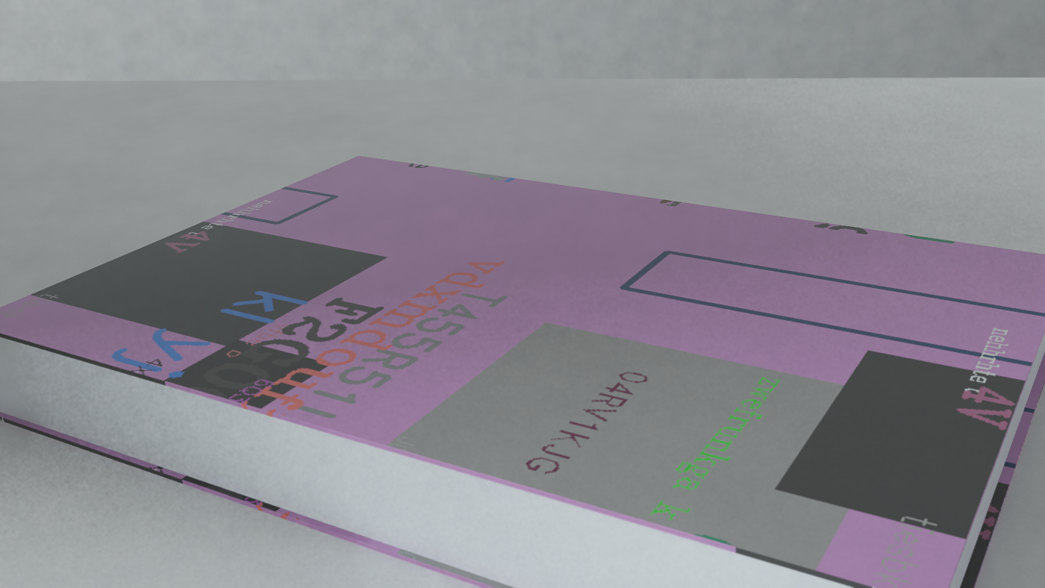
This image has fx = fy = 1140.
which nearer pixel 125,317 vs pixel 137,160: pixel 125,317
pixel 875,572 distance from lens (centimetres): 15.4
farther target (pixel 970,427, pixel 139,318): pixel 139,318
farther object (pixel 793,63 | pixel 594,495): pixel 793,63
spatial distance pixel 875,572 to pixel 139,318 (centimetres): 15.9
